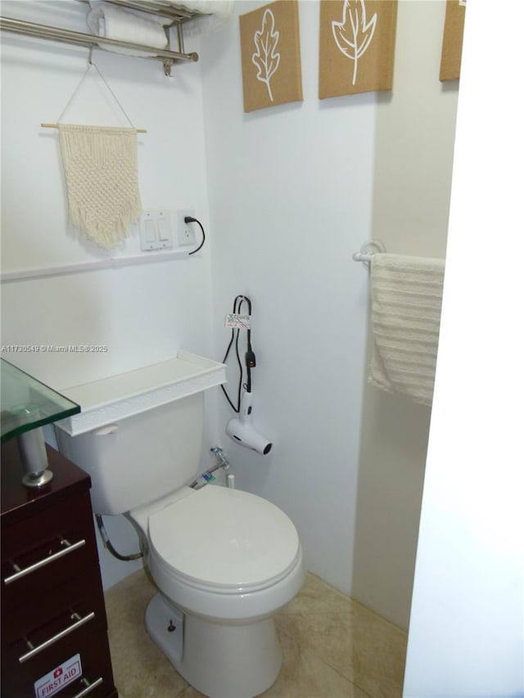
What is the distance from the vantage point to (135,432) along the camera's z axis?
1471mm

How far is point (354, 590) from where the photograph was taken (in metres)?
1.75

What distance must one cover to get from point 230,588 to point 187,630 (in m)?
0.36

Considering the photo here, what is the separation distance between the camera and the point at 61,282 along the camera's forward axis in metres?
1.43

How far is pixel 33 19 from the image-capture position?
127 cm

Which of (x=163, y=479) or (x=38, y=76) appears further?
(x=163, y=479)

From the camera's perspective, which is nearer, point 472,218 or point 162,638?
point 472,218

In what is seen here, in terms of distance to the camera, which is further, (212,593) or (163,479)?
(163,479)

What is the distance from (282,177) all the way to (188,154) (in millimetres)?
351

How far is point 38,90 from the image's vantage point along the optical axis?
1297 millimetres

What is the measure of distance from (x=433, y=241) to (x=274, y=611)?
3.31ft

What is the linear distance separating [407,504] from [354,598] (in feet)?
1.58

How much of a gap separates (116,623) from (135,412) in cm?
78

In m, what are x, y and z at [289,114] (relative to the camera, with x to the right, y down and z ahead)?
(0.08, -0.68, 1.48)

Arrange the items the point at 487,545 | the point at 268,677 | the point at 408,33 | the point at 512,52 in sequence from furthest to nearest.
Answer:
the point at 268,677 > the point at 408,33 > the point at 487,545 > the point at 512,52

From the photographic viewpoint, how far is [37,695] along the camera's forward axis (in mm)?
1141

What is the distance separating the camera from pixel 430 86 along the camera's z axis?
46.8 inches

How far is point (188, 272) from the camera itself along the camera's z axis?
5.80 ft

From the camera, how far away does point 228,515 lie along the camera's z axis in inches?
57.9

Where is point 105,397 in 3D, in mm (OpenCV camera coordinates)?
(-438, 135, 1426)

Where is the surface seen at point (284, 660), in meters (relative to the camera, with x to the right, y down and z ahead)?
(0.07, 0.95, 1.56)

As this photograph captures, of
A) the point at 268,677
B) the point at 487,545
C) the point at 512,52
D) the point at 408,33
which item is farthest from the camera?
the point at 268,677

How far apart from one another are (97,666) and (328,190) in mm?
1384
